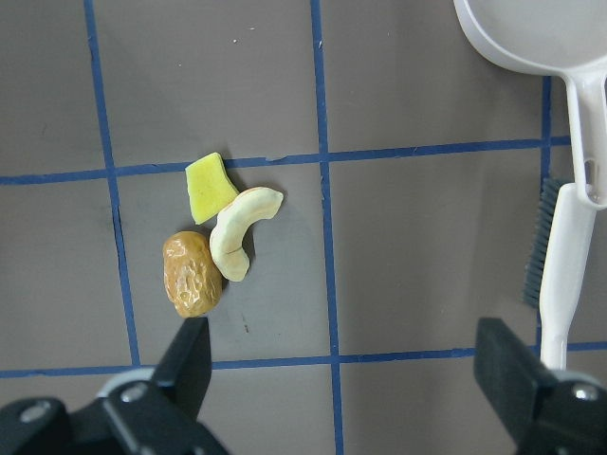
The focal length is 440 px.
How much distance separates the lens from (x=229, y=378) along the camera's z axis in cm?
51.0

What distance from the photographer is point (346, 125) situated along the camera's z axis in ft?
1.598

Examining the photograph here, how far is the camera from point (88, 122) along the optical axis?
1.630 feet

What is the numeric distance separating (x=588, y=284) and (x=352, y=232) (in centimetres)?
27.0

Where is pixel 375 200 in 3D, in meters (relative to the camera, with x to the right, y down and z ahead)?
(0.075, -0.029, 0.492)

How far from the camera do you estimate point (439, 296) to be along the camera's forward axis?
49.5cm

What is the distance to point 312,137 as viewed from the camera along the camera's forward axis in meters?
0.490

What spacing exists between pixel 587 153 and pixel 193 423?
0.446 metres

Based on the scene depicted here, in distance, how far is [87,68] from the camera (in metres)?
0.492

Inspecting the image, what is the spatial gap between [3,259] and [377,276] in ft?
1.428

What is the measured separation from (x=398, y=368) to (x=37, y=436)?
18.13 inches

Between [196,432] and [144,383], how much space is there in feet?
0.075

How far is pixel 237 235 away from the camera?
18.63 inches

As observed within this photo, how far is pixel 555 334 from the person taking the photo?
0.442 m

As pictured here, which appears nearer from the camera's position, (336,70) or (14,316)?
(336,70)

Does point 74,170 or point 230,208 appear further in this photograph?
point 74,170

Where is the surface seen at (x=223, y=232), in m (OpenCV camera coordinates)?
(-0.090, 0.007, 0.466)

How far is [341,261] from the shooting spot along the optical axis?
497 mm

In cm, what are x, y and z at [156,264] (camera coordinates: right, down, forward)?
(-17.4, 4.5, 50.7)

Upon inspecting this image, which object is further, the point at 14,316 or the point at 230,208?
the point at 14,316

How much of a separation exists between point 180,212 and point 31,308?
21.1cm
